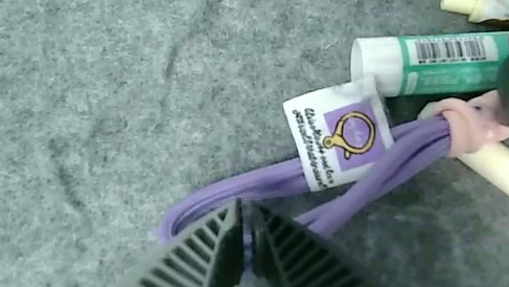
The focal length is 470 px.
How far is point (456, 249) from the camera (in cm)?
15.0
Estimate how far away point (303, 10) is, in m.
0.175
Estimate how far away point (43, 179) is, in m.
0.161
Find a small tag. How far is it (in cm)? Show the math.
Pixel: (339, 126)
Edges: (327, 88), (356, 180)
Size in the image = √((356 - 327)² + (180 - 88)²) = 96 px
Actual size ≈ 3.0 cm
Distance from the camera = focal length × actual size / size in the image = 470 × 3.0 / 96 = 14.7 cm
